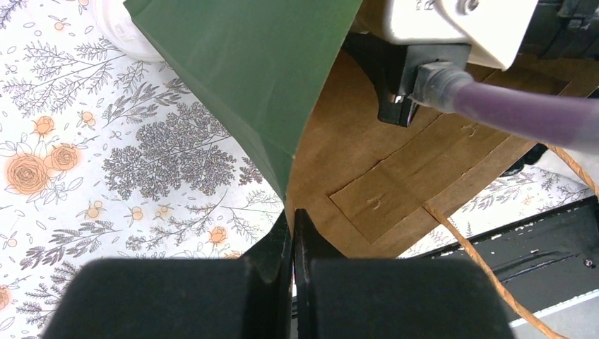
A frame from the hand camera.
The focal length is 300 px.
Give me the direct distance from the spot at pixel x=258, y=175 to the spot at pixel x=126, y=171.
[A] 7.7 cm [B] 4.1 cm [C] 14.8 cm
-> C
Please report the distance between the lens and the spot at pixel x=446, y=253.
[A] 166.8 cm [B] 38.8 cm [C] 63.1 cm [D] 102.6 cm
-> B
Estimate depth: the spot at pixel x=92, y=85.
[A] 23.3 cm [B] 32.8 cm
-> B
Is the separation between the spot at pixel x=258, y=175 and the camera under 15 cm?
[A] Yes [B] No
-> B
